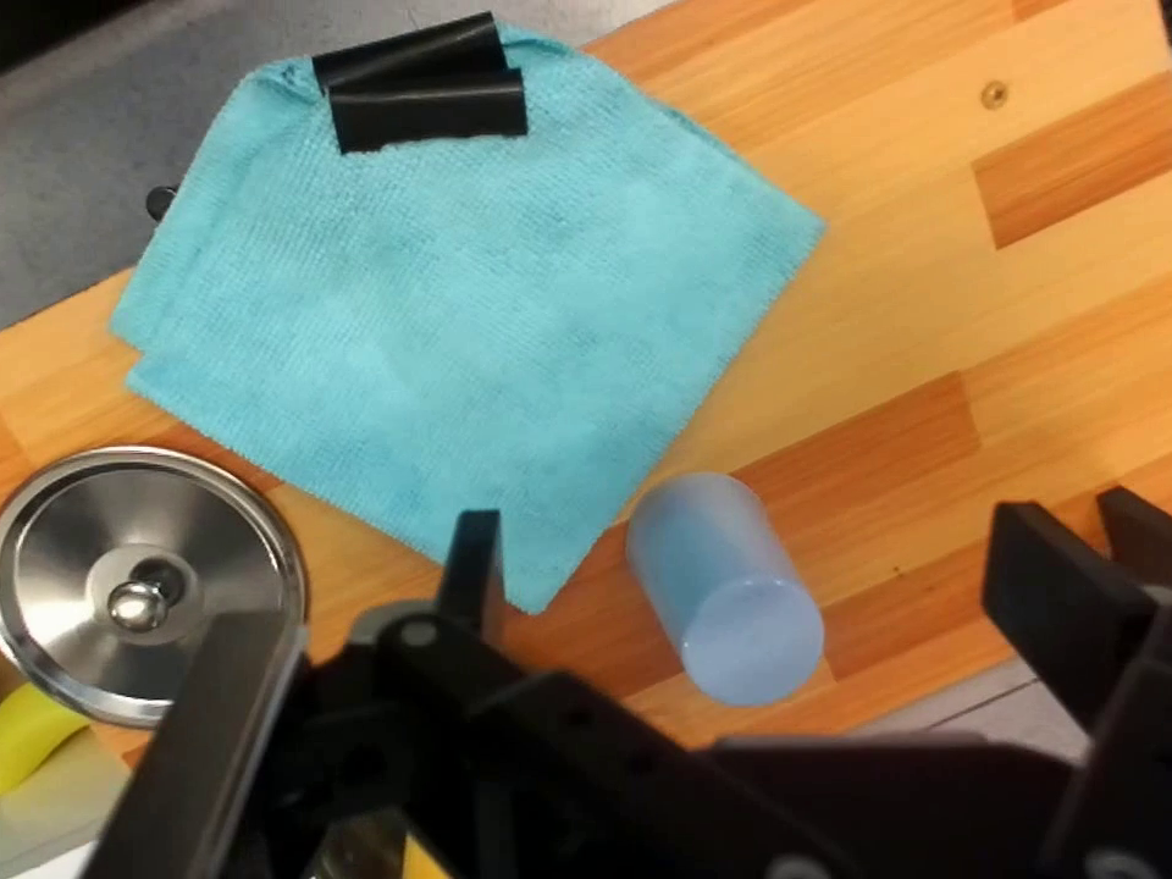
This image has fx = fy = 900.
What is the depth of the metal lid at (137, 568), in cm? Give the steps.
True span ≈ 9.7 cm
Endpoints: (11, 660), (248, 489)
Apparent span = √((248 - 11)² + (660 - 489)²) = 292 px
Depth = focal length · true span / apparent span = 900 · 9.7 / 292 = 29.9 cm
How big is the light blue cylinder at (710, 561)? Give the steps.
True span ≈ 7.6 cm
Endpoints: (667, 481), (782, 696)
Apparent span = √((782 - 667)² + (696 - 481)²) = 244 px
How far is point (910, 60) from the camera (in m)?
0.273
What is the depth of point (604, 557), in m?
0.303
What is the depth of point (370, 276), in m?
0.255
